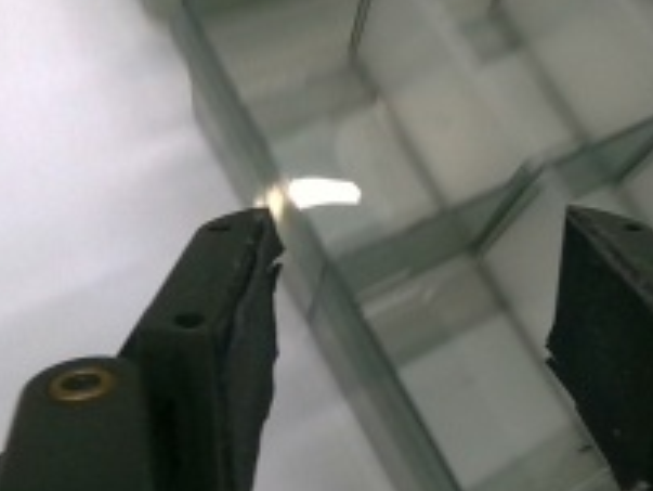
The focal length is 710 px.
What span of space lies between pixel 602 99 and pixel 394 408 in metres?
0.11

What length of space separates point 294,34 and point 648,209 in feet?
0.33

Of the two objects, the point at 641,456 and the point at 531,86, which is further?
the point at 531,86

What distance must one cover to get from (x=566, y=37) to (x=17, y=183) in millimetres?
141

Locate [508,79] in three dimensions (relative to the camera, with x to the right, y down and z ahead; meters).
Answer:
(0.052, -0.047, 0.197)

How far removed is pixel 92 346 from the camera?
154 mm

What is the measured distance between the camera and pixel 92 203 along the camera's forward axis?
167 mm

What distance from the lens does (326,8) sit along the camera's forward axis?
169 mm

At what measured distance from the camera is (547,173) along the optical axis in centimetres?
13.7

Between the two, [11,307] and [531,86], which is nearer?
[11,307]

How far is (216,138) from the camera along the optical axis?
17.1 centimetres

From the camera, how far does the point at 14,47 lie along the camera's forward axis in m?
0.18

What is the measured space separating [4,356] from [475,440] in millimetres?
103

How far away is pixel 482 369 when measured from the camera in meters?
0.16

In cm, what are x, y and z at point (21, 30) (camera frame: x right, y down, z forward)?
(-7.6, -5.4, 18.2)

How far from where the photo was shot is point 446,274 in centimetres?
17.0

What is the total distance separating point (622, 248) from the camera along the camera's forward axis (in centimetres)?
8.2

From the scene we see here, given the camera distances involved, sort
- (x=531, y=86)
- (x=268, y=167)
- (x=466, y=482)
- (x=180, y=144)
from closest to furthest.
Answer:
1. (x=268, y=167)
2. (x=466, y=482)
3. (x=180, y=144)
4. (x=531, y=86)

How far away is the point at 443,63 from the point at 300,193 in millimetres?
47

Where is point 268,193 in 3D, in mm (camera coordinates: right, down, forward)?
(-11, -10, 134)

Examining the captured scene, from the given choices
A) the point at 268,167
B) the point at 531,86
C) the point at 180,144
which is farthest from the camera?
the point at 531,86

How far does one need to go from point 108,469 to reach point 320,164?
0.12m

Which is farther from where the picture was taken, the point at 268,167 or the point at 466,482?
the point at 466,482
